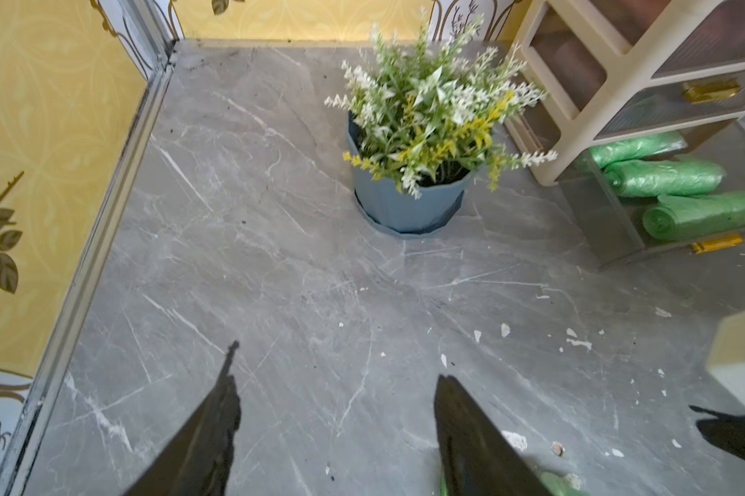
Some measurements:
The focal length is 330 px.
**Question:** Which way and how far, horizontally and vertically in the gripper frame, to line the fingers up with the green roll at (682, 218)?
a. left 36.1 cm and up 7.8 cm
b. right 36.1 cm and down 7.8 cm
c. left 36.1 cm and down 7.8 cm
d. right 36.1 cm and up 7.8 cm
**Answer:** b.

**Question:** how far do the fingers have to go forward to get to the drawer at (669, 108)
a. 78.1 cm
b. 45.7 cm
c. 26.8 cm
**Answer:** c.

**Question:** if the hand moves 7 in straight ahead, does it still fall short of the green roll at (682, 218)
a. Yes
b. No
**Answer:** a.

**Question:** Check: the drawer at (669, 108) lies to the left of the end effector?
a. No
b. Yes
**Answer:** a.

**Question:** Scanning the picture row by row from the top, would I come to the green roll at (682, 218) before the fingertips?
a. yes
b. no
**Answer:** a.

